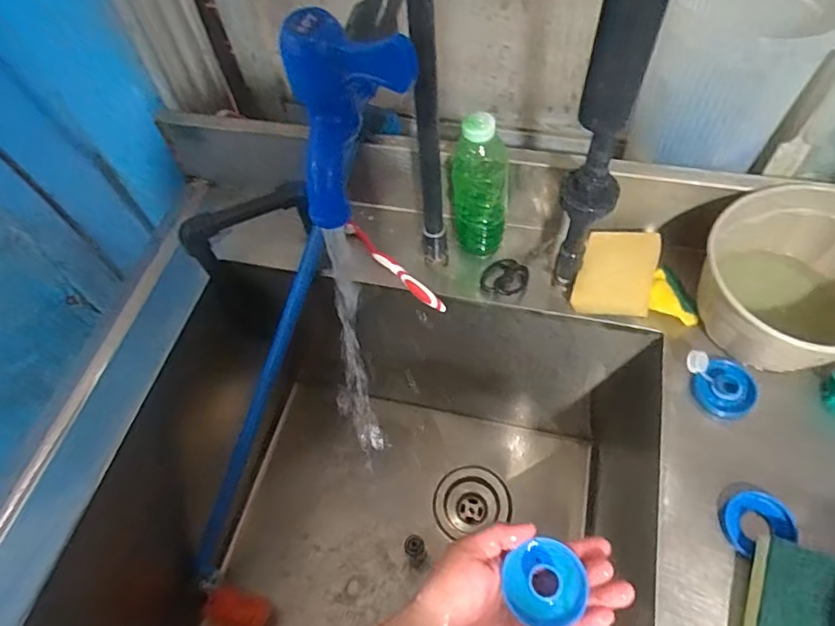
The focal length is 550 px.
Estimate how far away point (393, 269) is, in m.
0.634
